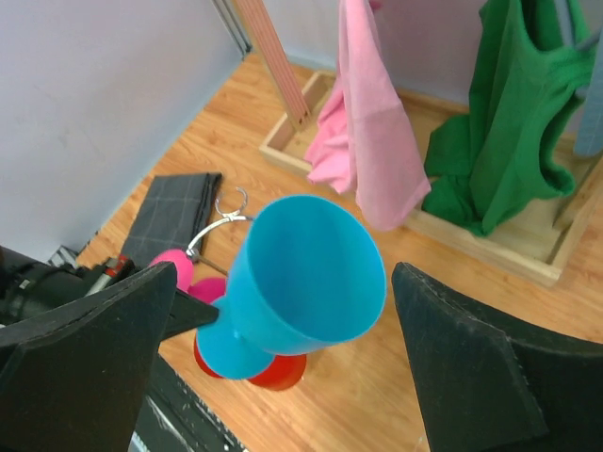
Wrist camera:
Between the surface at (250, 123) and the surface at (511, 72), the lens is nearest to the surface at (511, 72).
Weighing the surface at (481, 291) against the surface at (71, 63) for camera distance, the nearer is the surface at (481, 291).
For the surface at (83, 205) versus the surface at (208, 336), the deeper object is the surface at (83, 205).
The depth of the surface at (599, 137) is 21.4 cm.
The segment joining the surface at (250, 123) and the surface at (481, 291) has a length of 62.0 cm.
